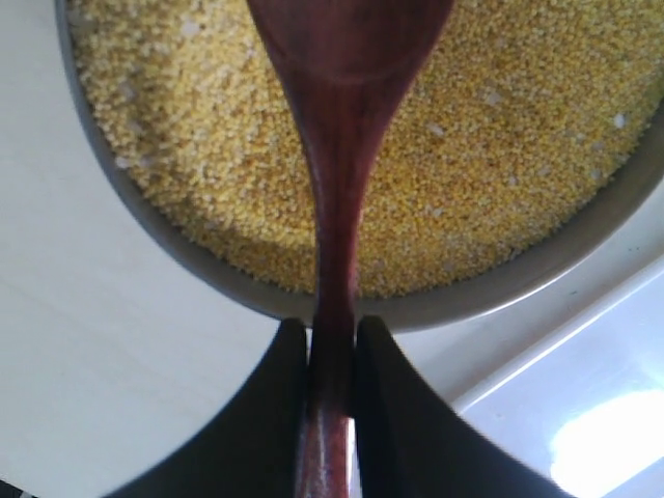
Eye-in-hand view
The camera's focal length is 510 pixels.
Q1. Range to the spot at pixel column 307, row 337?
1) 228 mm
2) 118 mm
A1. 2) 118 mm

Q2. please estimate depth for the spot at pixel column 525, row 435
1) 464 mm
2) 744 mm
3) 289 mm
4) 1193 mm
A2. 3) 289 mm

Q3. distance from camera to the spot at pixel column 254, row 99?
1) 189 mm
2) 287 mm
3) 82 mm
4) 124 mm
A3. 4) 124 mm

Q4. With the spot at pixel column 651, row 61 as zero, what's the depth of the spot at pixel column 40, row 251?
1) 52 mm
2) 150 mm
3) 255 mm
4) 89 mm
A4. 1) 52 mm

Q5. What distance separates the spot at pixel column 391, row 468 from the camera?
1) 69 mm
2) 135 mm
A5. 1) 69 mm

